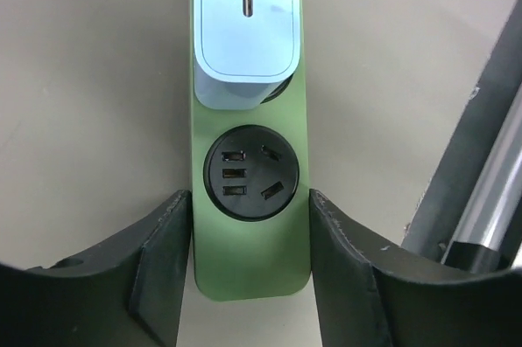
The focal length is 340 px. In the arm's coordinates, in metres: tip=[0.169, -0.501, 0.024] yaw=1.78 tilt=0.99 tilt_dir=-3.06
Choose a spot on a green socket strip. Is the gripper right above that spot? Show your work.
Green socket strip: pixel (245, 260)
Spot straight below the gripper: (249, 199)
Error right in the picture ~ -0.005 m
Error up in the picture ~ -0.022 m
Picture right, in the arm's axes = (cos(yaw), sin(yaw)) = (cos(1.78), sin(1.78)) = (-0.208, 0.978)
Picture up, in the arm's axes = (-sin(yaw), cos(yaw)) = (-0.978, -0.208)
Move = error right * picture right + error up * picture up = -0.005 * (-0.208, 0.978) + (-0.022) * (-0.978, -0.208) = (0.023, 0.000) m
Goal = tip + move = (0.169, -0.501) + (0.023, 0.000) = (0.192, -0.501) m
Length of the move = sqrt(0.023**2 + 0.000**2) = 0.023 m
Lined up (within 0.02 m)? 0.023 >= 0.02, so no
